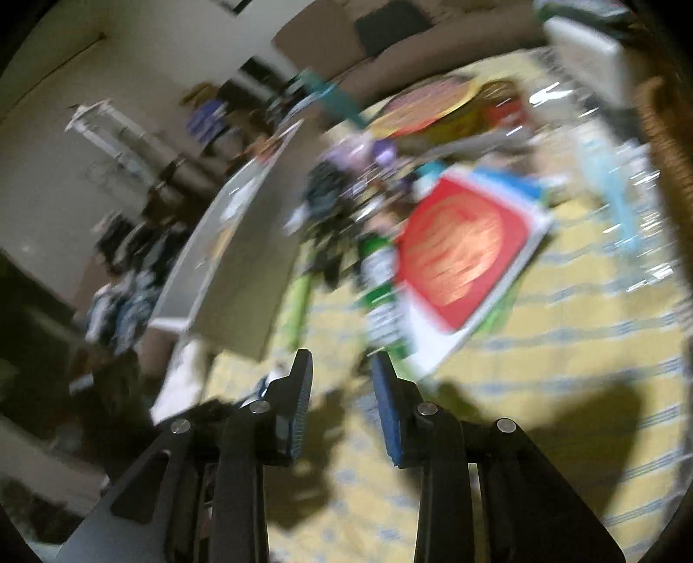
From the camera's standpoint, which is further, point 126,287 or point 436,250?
point 126,287

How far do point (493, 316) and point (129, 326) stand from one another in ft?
4.17

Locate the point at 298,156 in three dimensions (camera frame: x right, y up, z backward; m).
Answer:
(-0.066, 0.207, -0.382)

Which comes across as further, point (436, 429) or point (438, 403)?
point (438, 403)

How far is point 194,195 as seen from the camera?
5.197 ft

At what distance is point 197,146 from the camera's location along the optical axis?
171.9 cm

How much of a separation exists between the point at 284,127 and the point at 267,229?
1119 millimetres

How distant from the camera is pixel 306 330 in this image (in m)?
0.28

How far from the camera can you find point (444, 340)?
0.565 feet

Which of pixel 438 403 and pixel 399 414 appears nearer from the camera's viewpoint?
pixel 399 414

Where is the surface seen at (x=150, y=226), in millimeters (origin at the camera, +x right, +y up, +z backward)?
(-1009, 324, -1129)

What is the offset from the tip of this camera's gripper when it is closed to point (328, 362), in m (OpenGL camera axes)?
(-0.012, -0.032, -0.109)

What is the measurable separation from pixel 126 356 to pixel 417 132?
1.188 feet

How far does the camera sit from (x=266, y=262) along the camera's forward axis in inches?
12.74

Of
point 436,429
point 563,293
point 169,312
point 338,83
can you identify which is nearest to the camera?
point 436,429

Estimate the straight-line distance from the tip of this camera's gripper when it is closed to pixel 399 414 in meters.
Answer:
0.06

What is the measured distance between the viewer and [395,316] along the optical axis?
19.9 cm

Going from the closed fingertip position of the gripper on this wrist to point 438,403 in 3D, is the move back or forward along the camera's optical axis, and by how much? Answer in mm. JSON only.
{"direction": "forward", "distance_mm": 27}

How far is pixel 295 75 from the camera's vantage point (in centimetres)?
142.5

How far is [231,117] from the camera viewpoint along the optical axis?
5.117 feet

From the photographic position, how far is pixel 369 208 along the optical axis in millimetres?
286

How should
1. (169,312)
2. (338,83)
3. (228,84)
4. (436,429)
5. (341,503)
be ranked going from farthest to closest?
1. (228,84)
2. (338,83)
3. (169,312)
4. (341,503)
5. (436,429)

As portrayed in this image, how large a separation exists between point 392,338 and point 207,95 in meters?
2.30

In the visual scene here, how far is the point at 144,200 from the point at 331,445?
1.88 metres

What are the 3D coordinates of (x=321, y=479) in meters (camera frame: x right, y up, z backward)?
(-0.016, -0.156, -0.176)

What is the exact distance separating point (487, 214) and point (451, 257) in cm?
4.2

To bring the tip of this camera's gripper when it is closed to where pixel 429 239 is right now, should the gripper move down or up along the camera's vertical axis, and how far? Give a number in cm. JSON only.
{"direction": "up", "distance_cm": 7.4}
